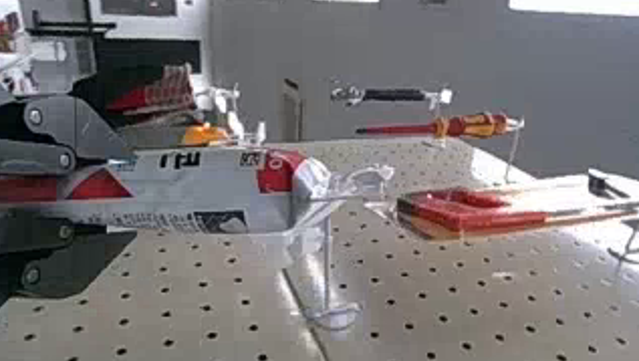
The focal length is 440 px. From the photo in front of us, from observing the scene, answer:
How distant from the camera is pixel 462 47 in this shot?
202.0 centimetres

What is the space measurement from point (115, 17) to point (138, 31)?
296 mm

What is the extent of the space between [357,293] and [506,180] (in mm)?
329

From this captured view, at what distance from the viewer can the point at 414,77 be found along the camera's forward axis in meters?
2.39

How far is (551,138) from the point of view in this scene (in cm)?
165.7

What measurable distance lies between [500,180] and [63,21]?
634.1 cm

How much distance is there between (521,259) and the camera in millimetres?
412

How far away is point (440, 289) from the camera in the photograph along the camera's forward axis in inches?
14.31

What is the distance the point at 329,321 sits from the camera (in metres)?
0.32

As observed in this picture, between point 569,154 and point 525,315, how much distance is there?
4.824ft

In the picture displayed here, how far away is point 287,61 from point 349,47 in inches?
46.46

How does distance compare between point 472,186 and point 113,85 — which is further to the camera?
point 472,186

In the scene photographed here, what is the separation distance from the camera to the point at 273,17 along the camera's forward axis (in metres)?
4.19

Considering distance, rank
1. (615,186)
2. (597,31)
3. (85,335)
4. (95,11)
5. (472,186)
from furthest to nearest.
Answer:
(95,11), (597,31), (472,186), (615,186), (85,335)

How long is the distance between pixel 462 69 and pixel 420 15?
43.1 centimetres

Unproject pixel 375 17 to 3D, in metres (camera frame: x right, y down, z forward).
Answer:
(0.336, -0.976, 2.648)

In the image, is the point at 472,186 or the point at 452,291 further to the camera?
the point at 472,186

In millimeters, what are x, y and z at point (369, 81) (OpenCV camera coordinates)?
(318, -626, 2803)

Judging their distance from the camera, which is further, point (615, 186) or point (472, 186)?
point (472, 186)

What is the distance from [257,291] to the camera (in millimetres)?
346

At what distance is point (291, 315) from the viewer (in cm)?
32.3

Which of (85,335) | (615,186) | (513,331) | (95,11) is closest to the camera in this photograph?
(85,335)

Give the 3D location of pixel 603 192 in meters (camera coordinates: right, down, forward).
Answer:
(0.256, 0.011, 0.395)
